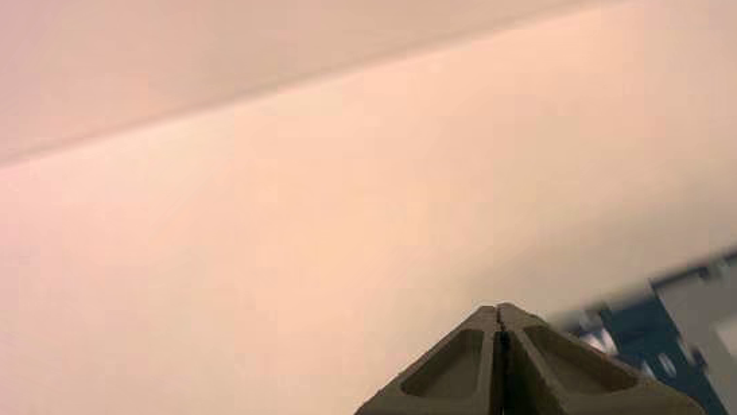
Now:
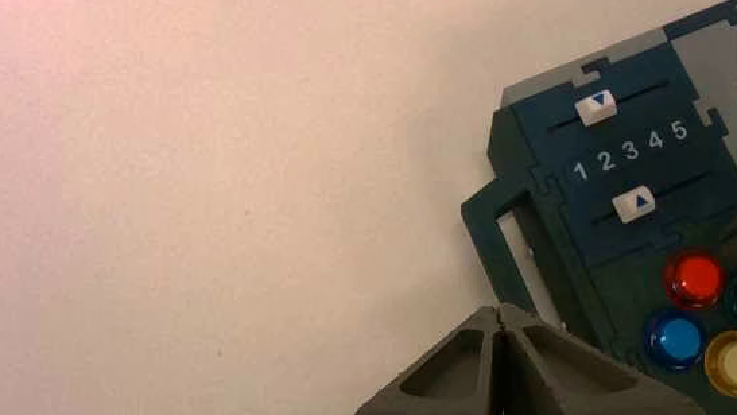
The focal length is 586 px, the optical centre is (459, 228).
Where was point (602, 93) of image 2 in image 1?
[601, 332]
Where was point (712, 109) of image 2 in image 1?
[694, 350]
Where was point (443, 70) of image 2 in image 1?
[473, 307]
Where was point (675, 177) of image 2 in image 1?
hidden
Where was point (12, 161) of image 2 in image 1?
[110, 374]
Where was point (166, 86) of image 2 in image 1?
[245, 315]
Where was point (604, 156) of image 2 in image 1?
hidden
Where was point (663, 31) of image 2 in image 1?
[648, 282]
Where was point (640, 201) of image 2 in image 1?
out of view
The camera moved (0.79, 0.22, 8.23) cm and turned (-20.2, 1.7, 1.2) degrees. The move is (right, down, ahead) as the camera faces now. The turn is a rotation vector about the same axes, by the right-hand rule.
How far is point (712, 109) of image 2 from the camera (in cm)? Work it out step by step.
Same point in image 1: (694, 350)
Lens distortion: small
With the camera's turn undone = (694, 350) rotated by (20.2, -1.7, -1.2) degrees = (672, 136)
Parallax in x = 672 - 712 = -40 px
Pixels from centre = 672 - 459 = 213 px
Depth = (focal length · move right - pixels from centre · move ahead) / parallax = (586 · 0.79 - 213 · 8.23) / (-40) = (462.94 - 1752.99) / (-40) = -1290.05 / (-40) = 32.3 cm
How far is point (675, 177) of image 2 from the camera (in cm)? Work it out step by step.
Same point in image 1: hidden, so can't triangulate
Depth ≈ 31.4 cm
